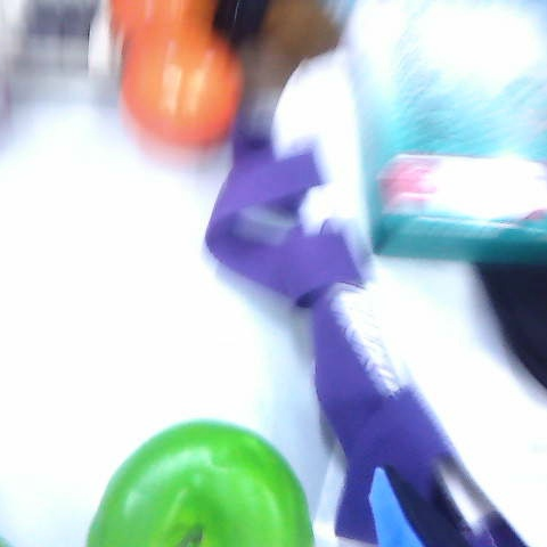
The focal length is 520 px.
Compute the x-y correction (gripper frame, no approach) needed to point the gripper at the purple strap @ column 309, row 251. 1.8 inches right, then 1.5 inches down
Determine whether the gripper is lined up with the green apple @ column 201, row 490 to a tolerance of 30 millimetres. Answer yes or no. no
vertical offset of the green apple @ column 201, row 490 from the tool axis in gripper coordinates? 2.9 inches down
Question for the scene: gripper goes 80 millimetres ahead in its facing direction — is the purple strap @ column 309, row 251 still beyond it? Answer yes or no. yes
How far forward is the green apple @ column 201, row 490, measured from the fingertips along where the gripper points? 2.0 inches
